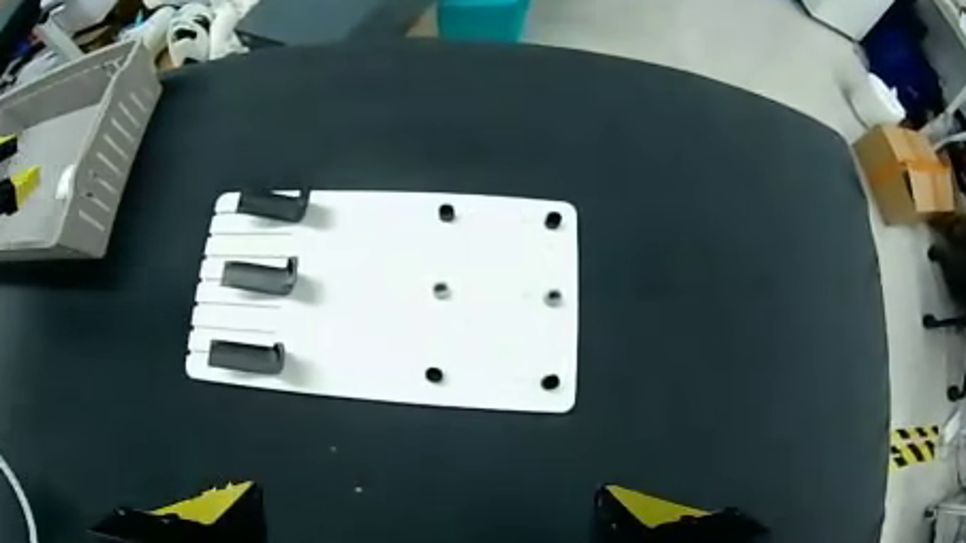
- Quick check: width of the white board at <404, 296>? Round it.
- That'd be about 16 cm.
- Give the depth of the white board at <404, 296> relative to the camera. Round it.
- 33 cm or so.
